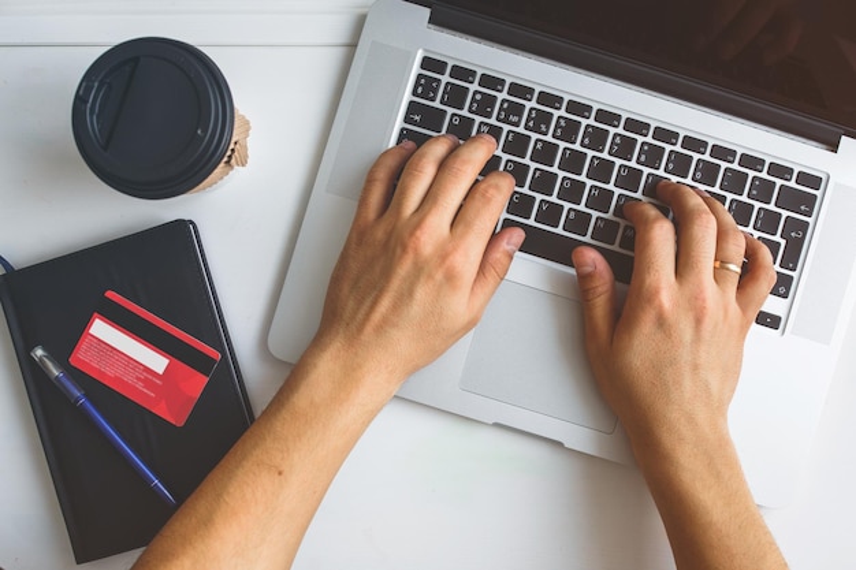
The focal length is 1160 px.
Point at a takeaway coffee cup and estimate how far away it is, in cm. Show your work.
Location: (157, 119)
Opposite edges: (78, 86), (246, 157)
Size in pixels = √((246 − 78)² + (157 − 86)²) = 182 px
Real size ≈ 10.7 cm
Depth = focal length × real size ÷ size in pixels = 1160 × 10.7 ÷ 182 = 68.2 cm
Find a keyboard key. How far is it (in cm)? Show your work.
Location: (565, 246)
Opposite edges: (502, 226), (632, 269)
Size in pixels = √((632 − 502)² + (269 − 226)²) = 137 px
Real size ≈ 8.6 cm
Depth = focal length × real size ÷ size in pixels = 1160 × 8.6 ÷ 137 = 72.8 cm
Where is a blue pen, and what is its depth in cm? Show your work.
Location: (97, 418)
Opposite edges: (33, 349), (174, 505)
Size in pixels = √((174 − 33)² + (505 − 349)²) = 210 px
Real size ≈ 13.2 cm
Depth = focal length × real size ÷ size in pixels = 1160 × 13.2 ÷ 210 = 72.9 cm
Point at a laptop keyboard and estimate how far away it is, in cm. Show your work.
Location: (611, 170)
Opposite edges: (406, 104), (808, 235)
Size in pixels = √((808 − 406)² + (235 − 104)²) = 423 px
Real size ≈ 26.7 cm
Depth = focal length × real size ÷ size in pixels = 1160 × 26.7 ÷ 423 = 73.2 cm
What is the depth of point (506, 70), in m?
0.73
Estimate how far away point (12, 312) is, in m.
0.74
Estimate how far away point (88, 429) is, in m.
0.74
